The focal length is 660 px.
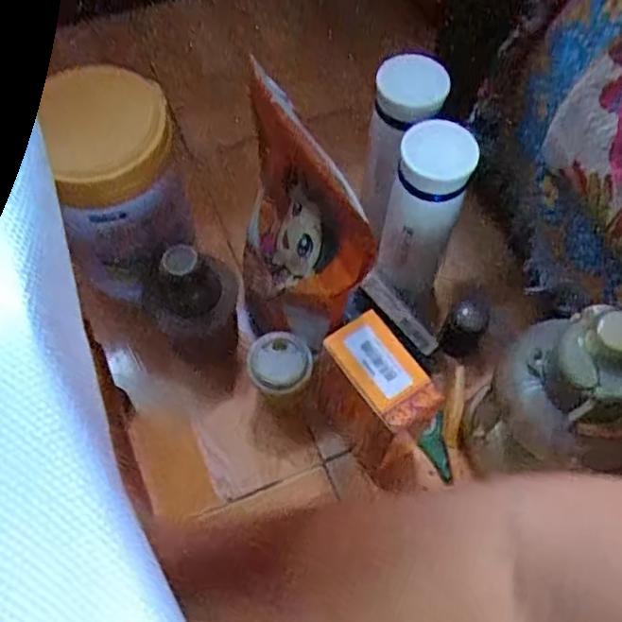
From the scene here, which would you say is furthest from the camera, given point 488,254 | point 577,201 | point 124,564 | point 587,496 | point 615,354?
point 488,254

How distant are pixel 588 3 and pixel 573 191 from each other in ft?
0.44

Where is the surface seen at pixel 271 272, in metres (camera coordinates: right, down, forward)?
(-0.037, -0.036, 0.617)

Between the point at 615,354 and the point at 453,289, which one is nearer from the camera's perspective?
the point at 615,354

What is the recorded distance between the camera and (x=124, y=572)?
87 mm

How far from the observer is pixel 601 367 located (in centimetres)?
45.0

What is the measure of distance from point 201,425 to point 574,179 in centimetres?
39.6

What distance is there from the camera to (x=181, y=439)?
63.3cm

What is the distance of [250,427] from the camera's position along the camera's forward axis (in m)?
0.64

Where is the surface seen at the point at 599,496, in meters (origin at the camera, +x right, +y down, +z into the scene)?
(0.111, 0.071, 0.254)

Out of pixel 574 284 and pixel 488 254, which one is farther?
pixel 488 254

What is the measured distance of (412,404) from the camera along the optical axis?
0.50 meters

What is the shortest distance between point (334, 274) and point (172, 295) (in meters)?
0.18

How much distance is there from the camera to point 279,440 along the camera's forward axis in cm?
63.8

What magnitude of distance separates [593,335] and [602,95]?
16.4cm

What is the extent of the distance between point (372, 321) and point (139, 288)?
0.23 meters

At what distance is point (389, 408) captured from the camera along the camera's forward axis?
497mm

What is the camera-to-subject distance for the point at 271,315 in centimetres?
64.2

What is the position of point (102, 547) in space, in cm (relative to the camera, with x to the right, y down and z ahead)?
(-2.7, 3.1, 8.7)

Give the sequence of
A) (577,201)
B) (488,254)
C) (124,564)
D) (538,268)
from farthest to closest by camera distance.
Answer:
(488,254), (538,268), (577,201), (124,564)

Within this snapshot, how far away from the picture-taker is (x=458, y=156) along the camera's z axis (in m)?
0.53

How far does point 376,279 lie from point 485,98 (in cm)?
18.9

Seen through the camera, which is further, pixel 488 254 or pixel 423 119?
pixel 488 254
